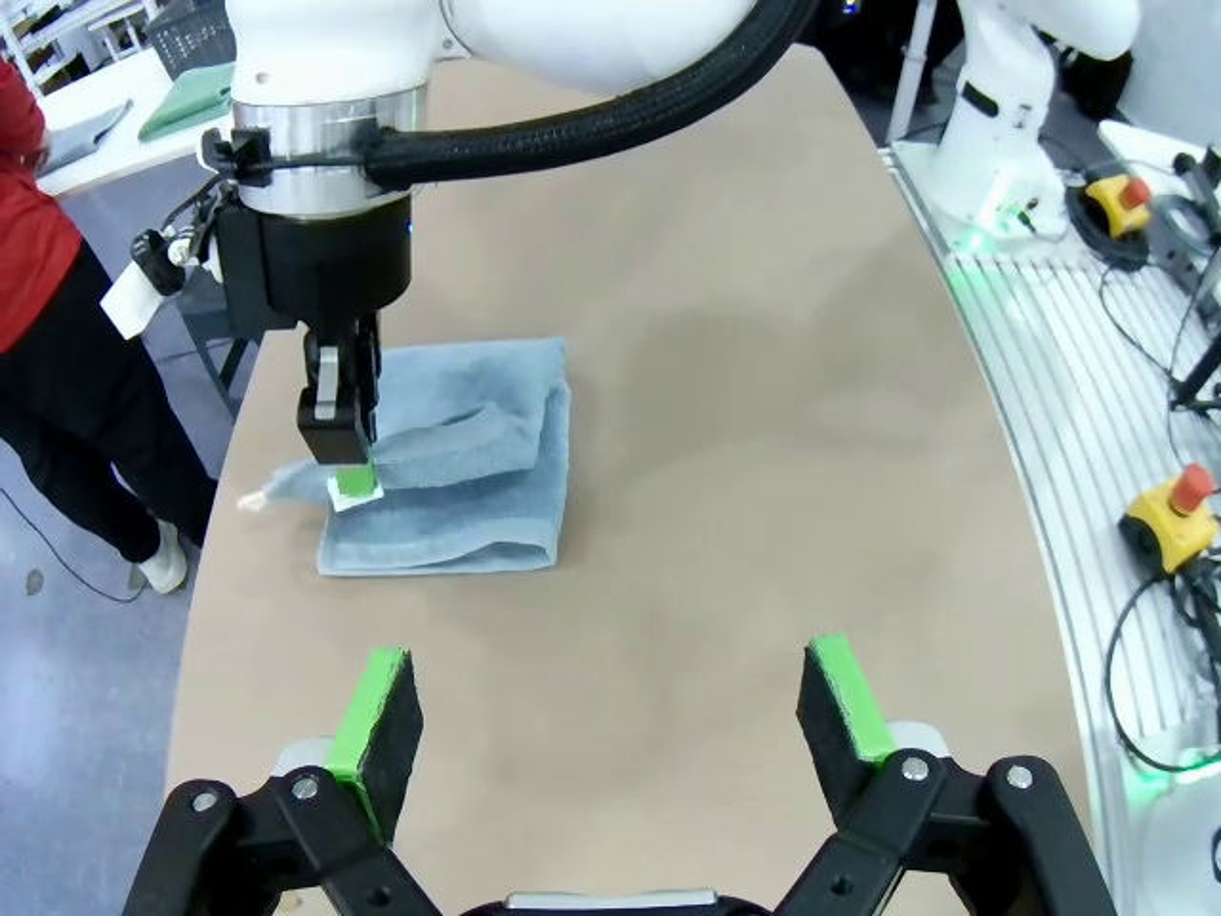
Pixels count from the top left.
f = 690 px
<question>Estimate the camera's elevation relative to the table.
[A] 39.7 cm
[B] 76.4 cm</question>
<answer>A</answer>
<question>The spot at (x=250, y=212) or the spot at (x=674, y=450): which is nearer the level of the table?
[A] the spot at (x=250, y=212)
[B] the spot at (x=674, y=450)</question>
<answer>B</answer>
